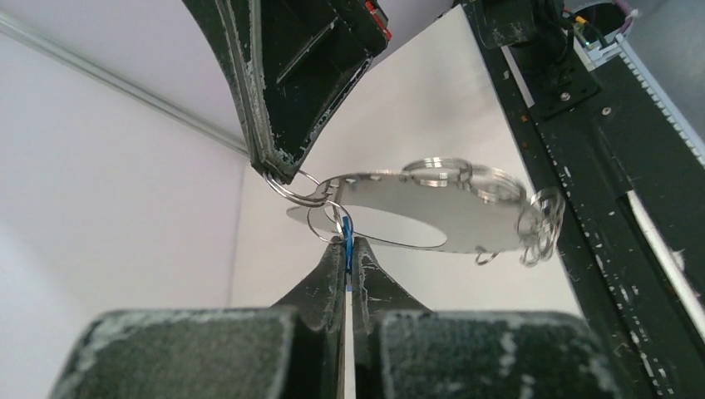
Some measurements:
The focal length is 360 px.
depth reading for the point at [574, 271]: 40.0 centimeters
estimated depth of the point at [575, 143]: 44.0 centimeters
the point at [676, 277] depth: 33.4 centimeters
the point at [446, 270] camera range: 50.6 centimeters
